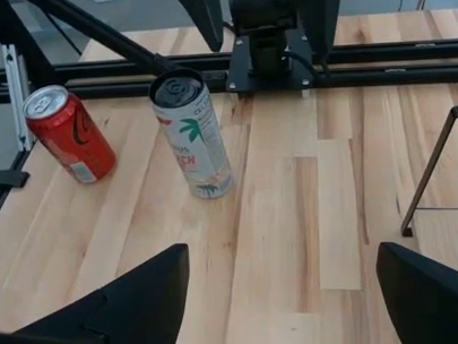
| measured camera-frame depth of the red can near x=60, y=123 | 42.2cm |
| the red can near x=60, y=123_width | 6.4cm |
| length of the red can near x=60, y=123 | 13.2cm |
